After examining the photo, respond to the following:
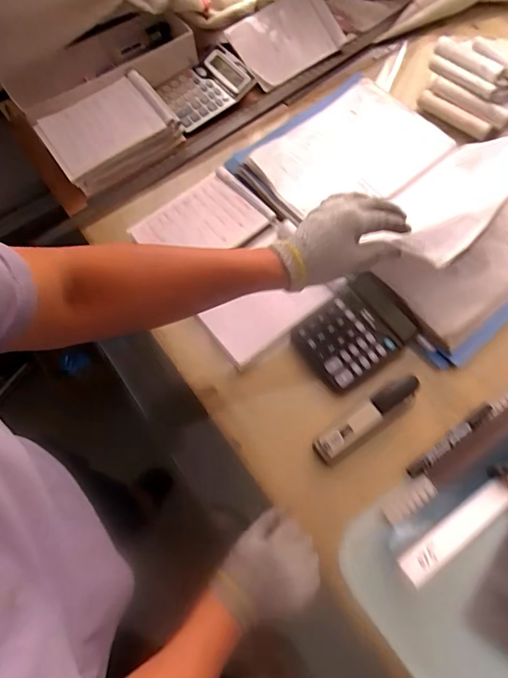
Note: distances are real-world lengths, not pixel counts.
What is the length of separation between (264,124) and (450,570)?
0.727 meters

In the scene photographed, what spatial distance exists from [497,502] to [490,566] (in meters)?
0.071

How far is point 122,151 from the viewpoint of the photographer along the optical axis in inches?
28.03

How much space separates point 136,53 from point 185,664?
0.883 m

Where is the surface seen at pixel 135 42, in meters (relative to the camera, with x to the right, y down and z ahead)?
(-0.205, -0.511, 0.763)

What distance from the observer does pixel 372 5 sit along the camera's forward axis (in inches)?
32.74

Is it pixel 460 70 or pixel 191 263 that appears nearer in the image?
pixel 191 263

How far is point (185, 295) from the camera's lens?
1.441ft

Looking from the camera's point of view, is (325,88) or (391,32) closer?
(325,88)

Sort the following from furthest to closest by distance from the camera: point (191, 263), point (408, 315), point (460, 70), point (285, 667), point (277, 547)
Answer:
point (285, 667) → point (460, 70) → point (408, 315) → point (277, 547) → point (191, 263)

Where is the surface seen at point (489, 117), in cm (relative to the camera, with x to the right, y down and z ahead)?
(39.2, -37.0, 73.7)

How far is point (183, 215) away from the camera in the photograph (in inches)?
26.83

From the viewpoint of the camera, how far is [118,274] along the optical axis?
0.401 meters

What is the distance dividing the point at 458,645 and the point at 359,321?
386 mm

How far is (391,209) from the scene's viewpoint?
47.3 centimetres

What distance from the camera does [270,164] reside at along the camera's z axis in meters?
0.695

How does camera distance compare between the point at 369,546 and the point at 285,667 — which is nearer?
the point at 369,546

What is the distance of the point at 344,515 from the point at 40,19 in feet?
2.802

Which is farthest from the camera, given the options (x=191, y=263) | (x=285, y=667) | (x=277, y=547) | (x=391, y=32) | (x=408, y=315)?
(x=285, y=667)

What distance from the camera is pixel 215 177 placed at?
69.9cm

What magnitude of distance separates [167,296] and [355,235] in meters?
0.203

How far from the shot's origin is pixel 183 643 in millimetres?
410

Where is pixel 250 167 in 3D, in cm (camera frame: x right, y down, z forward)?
(-0.5, -26.2, 67.7)
